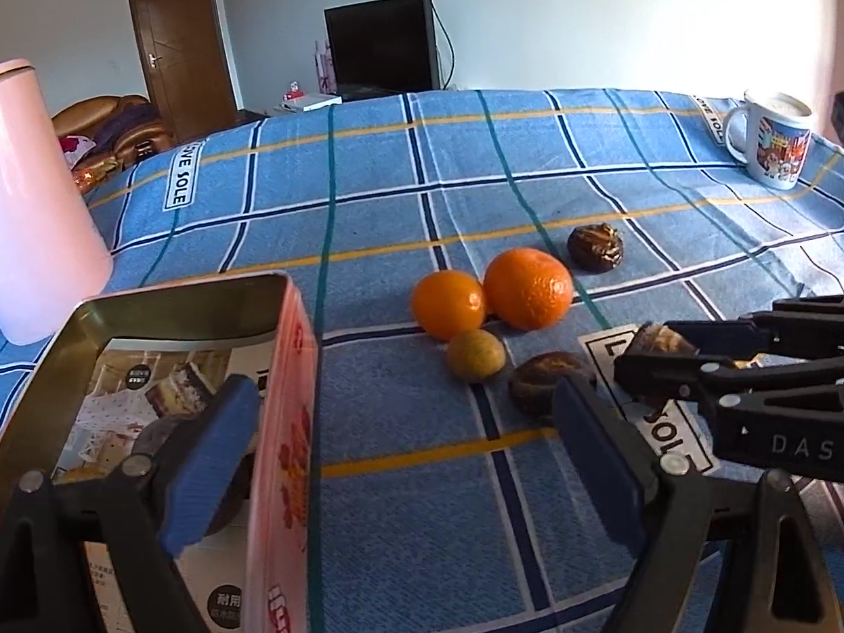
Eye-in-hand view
What is the larger object in real life, the yellow-green fruit at (x=473, y=355) or the orange at (x=525, y=284)?
[a] the yellow-green fruit
[b] the orange
b
Horizontal direction for moving the orange at (x=525, y=284) to the tall pink kettle? (left/right)
[a] right
[b] left
b
Given that the gold metal tray at (x=221, y=306) won't move, must the tall pink kettle go left or right to reach it?
[a] left
[b] right
b
To move the orange at (x=525, y=284) onto the spot where the yellow-green fruit at (x=473, y=355) is, which way and how far in camera left/right, up/down and forward/back?
[a] left 1.1 in / down 1.2 in / back 0.6 in
[b] right 1.1 in / up 1.2 in / back 0.6 in
[c] left 1.1 in / up 1.2 in / back 0.6 in
[d] right 1.1 in / down 1.2 in / back 0.6 in
a
